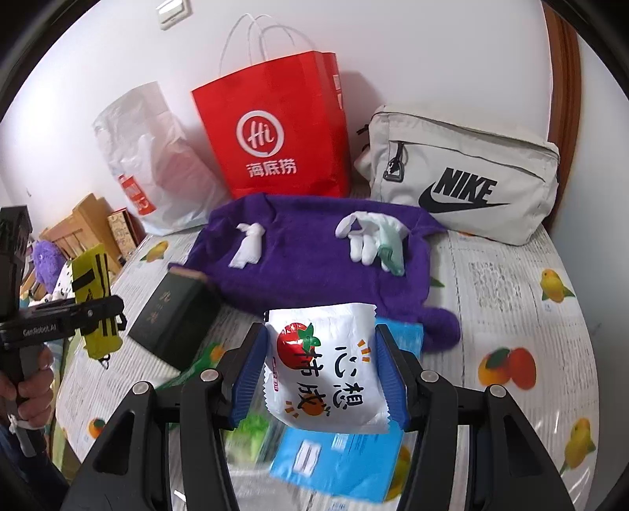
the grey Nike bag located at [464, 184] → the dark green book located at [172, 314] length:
414 millimetres
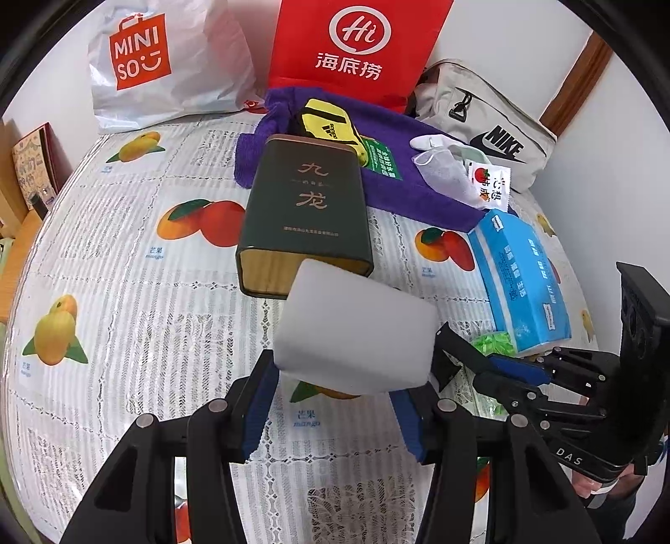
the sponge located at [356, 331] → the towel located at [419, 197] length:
215 millimetres
